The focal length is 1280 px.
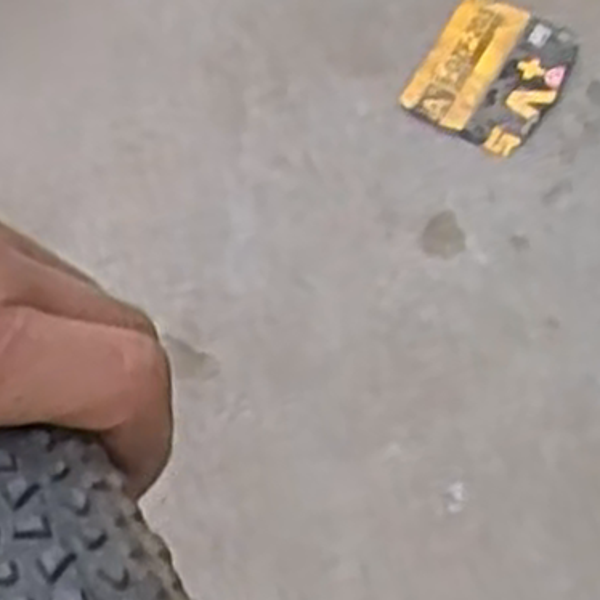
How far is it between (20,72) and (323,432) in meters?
0.57

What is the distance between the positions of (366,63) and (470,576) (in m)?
0.69

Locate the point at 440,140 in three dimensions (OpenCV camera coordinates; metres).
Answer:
(0.173, -0.196, 1.609)

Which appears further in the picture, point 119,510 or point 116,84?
point 116,84

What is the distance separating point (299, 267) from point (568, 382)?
12.98 inches

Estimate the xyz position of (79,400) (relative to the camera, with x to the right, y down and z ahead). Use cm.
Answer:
(-4.4, 2.0, 25.2)

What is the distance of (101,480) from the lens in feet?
0.82

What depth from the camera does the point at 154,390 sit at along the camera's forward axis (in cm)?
26.2

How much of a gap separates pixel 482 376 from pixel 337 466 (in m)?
0.20

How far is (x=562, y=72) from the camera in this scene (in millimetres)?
1678

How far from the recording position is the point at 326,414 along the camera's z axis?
1.39m

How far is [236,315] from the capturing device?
1442 millimetres

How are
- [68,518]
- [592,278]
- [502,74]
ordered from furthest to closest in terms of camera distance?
[502,74]
[592,278]
[68,518]

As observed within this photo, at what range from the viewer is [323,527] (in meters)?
1.30

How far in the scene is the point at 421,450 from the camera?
137.5cm

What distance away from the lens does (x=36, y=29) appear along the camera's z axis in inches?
61.80

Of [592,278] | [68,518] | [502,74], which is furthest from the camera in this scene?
[502,74]

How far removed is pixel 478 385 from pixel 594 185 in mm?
321

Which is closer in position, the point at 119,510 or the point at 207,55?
the point at 119,510

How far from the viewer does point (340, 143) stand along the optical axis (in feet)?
5.24

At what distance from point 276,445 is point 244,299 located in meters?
0.19

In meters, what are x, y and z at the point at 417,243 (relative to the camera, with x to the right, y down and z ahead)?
(0.137, -0.066, 1.513)

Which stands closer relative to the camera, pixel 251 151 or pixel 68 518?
pixel 68 518
